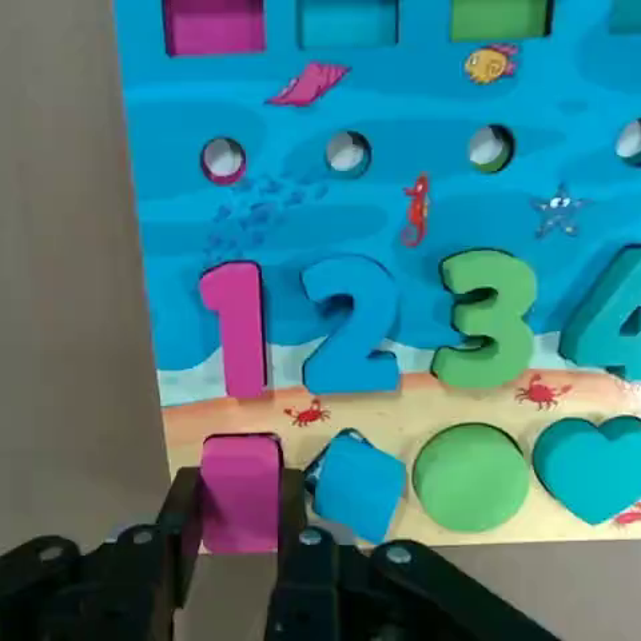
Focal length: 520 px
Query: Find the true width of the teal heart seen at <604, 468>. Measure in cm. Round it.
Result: About 3 centimeters
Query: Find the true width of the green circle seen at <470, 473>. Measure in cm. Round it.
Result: About 3 centimeters
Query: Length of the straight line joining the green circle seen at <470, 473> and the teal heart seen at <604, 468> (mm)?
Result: About 42 millimeters
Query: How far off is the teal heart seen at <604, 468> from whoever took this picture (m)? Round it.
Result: About 0.16 meters
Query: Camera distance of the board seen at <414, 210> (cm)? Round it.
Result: About 14 centimeters
